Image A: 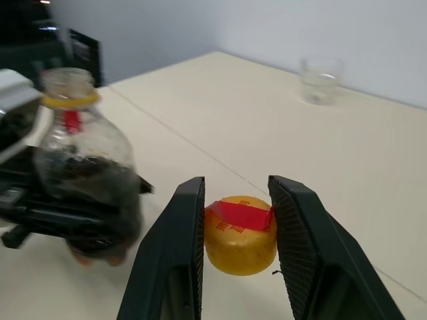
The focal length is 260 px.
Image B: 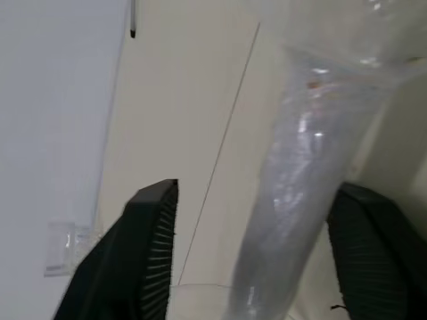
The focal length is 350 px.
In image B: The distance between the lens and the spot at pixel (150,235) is 68 mm.
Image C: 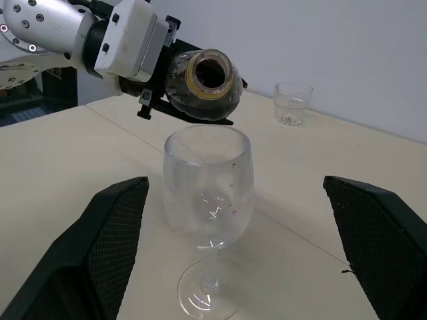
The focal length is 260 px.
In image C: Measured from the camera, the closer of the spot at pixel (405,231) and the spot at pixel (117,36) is the spot at pixel (405,231).
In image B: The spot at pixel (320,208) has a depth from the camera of 84 mm.
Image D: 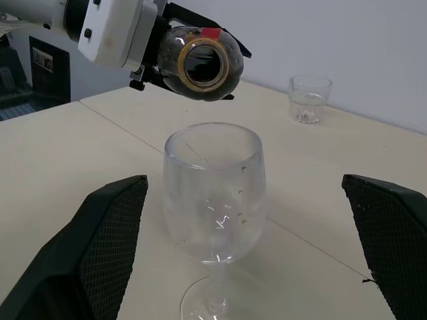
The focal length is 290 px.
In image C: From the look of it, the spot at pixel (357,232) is 82 mm from the camera.
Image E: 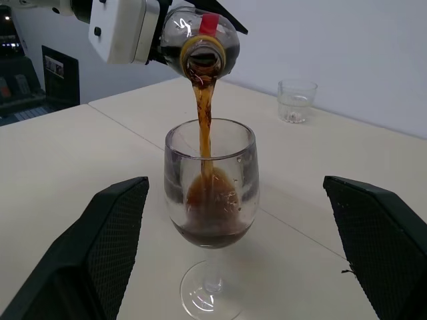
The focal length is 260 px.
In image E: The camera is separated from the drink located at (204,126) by 182 mm.
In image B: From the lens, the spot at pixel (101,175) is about 601 mm away.
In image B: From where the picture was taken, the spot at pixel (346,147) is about 79 mm away.
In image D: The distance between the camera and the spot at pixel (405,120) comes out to 565 mm.
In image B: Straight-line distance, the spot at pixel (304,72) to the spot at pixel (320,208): 32 mm.
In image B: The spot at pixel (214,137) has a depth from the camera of 212 mm.
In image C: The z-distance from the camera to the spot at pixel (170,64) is 209 mm.
